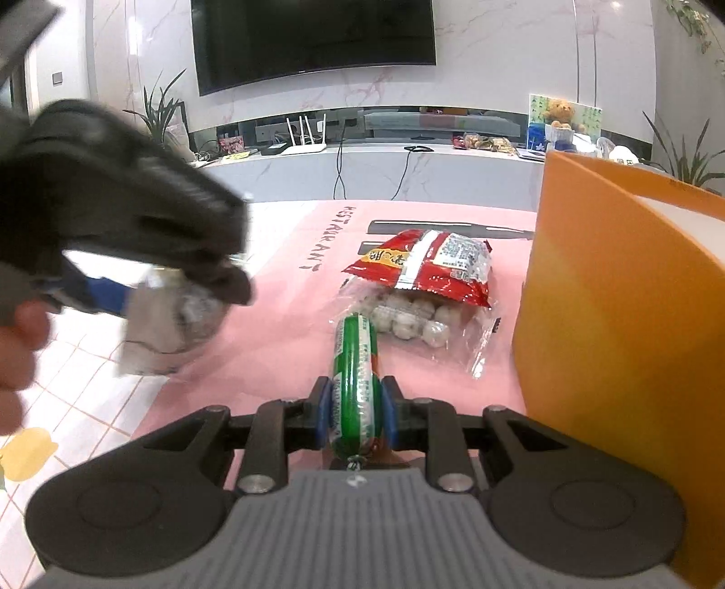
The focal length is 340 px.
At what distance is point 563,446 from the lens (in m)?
0.07

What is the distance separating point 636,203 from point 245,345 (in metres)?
0.21

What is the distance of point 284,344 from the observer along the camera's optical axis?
0.665 ft

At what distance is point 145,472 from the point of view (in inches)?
2.07

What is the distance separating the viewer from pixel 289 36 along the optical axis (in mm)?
1150

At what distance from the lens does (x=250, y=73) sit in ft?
4.21

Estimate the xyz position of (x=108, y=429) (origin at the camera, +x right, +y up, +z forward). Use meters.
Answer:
(-0.143, -0.071, 0.147)

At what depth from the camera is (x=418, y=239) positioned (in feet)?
0.72

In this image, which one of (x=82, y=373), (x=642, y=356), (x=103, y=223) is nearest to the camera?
(x=642, y=356)

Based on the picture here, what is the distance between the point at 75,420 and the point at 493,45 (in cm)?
169.6

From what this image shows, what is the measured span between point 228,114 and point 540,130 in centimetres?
155.3

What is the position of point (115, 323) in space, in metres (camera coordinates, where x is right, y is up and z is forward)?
(-0.202, -0.015, 0.232)

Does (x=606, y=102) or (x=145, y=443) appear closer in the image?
(x=145, y=443)

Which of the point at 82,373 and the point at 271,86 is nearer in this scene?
the point at 82,373

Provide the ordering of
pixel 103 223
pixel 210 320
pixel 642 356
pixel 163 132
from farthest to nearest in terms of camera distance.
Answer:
pixel 163 132
pixel 210 320
pixel 103 223
pixel 642 356

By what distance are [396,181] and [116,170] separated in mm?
1348

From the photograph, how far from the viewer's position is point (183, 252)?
116 mm

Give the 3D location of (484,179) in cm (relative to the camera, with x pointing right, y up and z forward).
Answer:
(50.1, 49.8, 121.8)

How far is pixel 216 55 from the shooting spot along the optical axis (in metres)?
1.24

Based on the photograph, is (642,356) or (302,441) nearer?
(642,356)

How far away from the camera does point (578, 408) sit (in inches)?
3.77

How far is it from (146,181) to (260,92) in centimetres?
174.0
